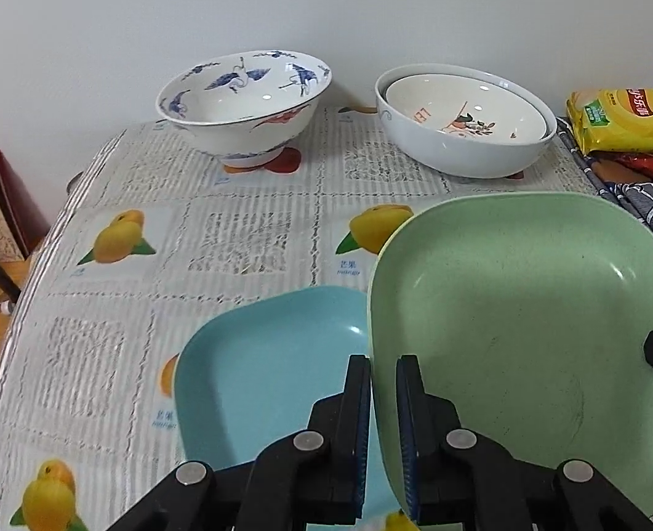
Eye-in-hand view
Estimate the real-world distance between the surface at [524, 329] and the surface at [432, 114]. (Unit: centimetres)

33.7

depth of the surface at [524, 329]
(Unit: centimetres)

15.1

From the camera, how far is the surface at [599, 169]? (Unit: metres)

0.360

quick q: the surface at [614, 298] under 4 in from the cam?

no

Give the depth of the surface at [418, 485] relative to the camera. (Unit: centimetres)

6.8

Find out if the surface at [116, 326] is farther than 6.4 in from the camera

yes

